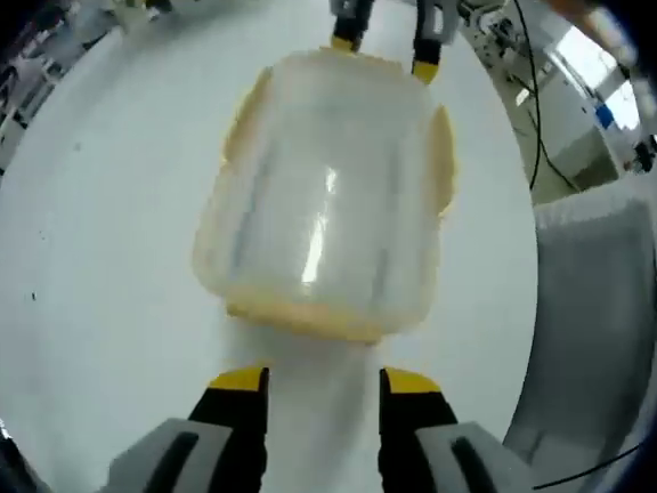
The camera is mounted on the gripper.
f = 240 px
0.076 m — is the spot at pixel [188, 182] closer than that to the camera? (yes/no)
no
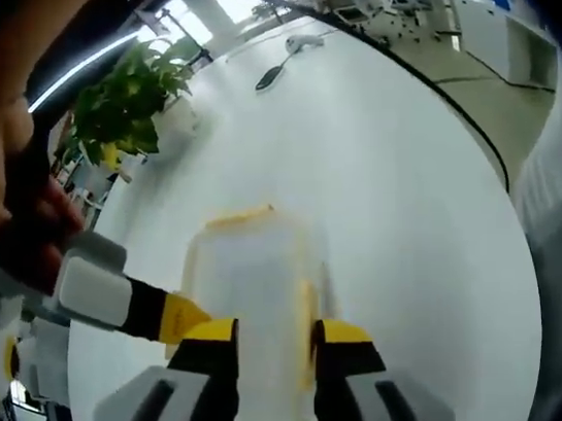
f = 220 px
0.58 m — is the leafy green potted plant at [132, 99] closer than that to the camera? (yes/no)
yes
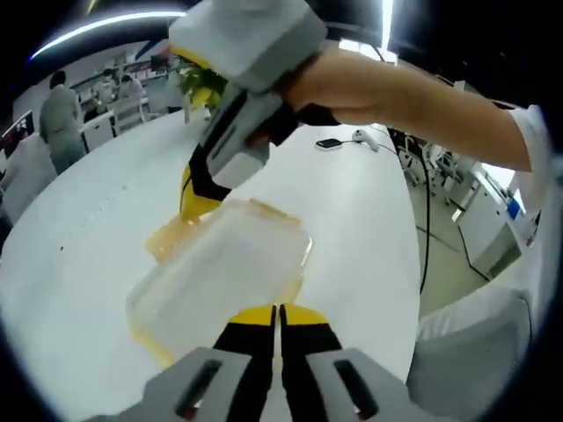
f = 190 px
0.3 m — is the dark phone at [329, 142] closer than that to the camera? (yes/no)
no
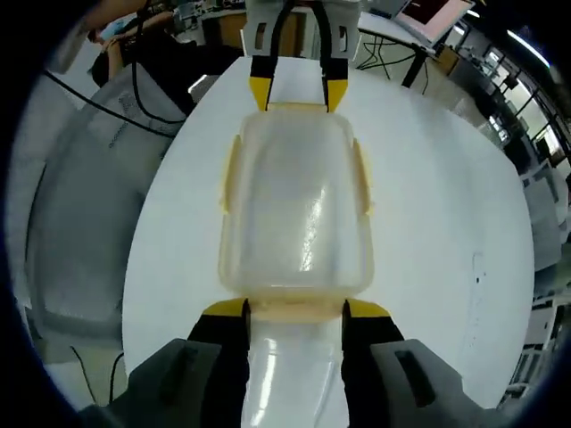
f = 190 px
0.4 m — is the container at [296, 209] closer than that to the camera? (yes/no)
yes
